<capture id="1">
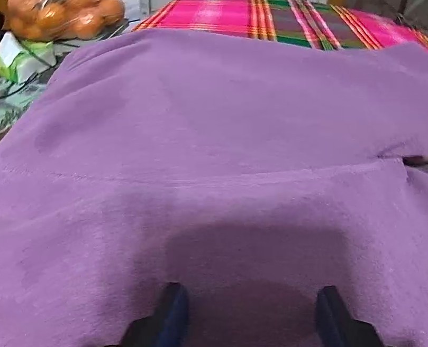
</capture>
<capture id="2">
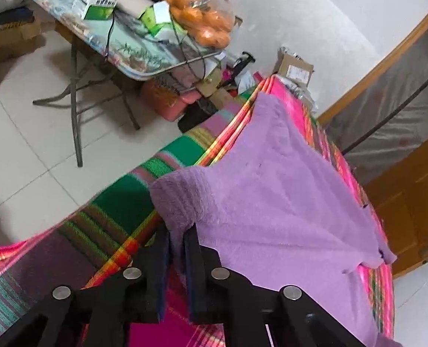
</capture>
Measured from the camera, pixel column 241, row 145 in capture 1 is eighteen centimetres away.
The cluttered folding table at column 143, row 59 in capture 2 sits forty-six centimetres from the camera.
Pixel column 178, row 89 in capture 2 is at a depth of one hundred sixteen centimetres.
